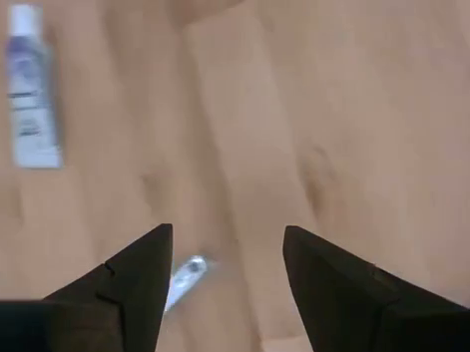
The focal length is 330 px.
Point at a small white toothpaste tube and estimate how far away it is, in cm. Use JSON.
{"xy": [37, 149], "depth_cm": 21.1}
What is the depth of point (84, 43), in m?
0.210
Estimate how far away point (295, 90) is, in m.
0.178
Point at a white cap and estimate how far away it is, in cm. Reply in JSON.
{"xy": [25, 21], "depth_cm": 19.8}
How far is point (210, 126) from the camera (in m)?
0.190
